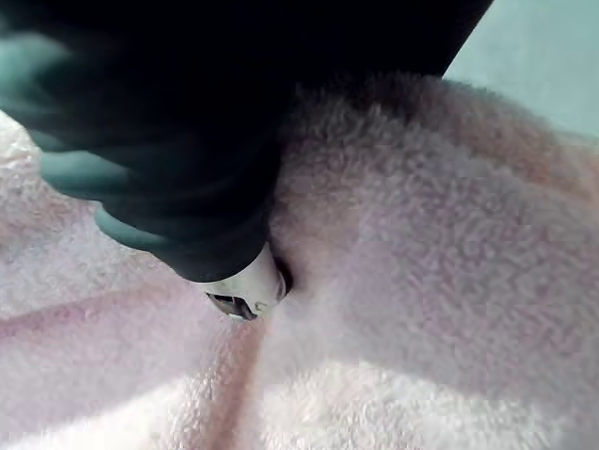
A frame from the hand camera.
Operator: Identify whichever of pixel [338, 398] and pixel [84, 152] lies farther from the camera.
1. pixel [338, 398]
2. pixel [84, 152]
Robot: 1
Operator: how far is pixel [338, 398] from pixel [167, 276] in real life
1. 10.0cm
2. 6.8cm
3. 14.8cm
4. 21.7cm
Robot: 2
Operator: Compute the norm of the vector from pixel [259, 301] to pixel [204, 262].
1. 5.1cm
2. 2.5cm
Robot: 2
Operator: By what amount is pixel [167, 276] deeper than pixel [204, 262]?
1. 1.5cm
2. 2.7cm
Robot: 2
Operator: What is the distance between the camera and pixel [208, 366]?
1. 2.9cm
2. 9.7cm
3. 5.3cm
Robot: 2
